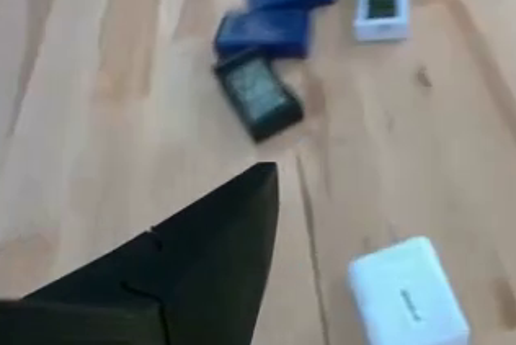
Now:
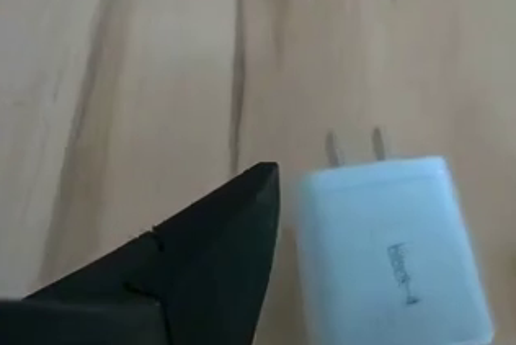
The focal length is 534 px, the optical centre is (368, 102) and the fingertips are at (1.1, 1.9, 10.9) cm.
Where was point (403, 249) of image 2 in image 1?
[410, 292]
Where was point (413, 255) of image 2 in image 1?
[416, 294]
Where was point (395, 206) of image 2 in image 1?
[402, 269]
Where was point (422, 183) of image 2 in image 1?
[416, 252]
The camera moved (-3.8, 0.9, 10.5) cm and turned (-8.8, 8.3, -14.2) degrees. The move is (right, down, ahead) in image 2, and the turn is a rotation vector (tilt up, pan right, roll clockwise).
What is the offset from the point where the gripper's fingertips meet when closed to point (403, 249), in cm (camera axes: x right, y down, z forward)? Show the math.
Same point in image 1: (410, 292)
Lens distortion: small
With the camera's turn undone = (410, 292) rotated by (8.8, -8.3, 14.2) degrees = (297, 200)
Shift in x = 297 − 403 = -106 px
Pixels from centre = 297 − 368 = -71 px
Depth = (focal length × move right − pixels from centre × move ahead) / shift = (534 × (-3.8) − (-71) × 10.5) / (-106) = (-2029.2 − (-745.5)) / (-106) = -1283.7 / (-106) = 12.1 cm
Right of the camera = (x − centre x) × depth / focal length = (403 − 368) × 12.1 / 534 = 0.8 cm
Down from the camera = (y − centre y) × depth / focal length = (249 − 102) × 12.1 / 534 = 3.3 cm
From the fingertips = (right, down, depth) − fingertips = (0.8, 3.3, 12.1) − (1.1, 1.9, 10.9) = (-0.3, 1.4, 1.2) cm
Would the fingertips close on that exact spot? no
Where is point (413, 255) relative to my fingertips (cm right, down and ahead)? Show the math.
Same point in image 1: (416, 294)
Lens distortion: small
With the camera's turn undone = (416, 294) rotated by (8.8, -8.3, 14.2) degrees = (302, 203)
Shift in x = 302 − 413 = -111 px
Pixels from centre = 302 − 368 = -66 px
Depth = (focal length × move right − pixels from centre × move ahead) / shift = (534 × (-3.8) − (-66) × 10.5) / (-111) = (-2029.2 − (-693)) / (-111) = -1336.2 / (-111) = 12.0 cm
Right of the camera = (x − centre x) × depth / focal length = (413 − 368) × 12.0 / 534 = 1.0 cm
Down from the camera = (y − centre y) × depth / focal length = (255 − 102) × 12.0 / 534 = 3.4 cm
From the fingertips = (right, down, depth) − fingertips = (1.0, 3.4, 12.0) − (1.1, 1.9, 10.9) = (-0.1, 1.5, 1.1) cm
Would the fingertips close on that exact spot? no
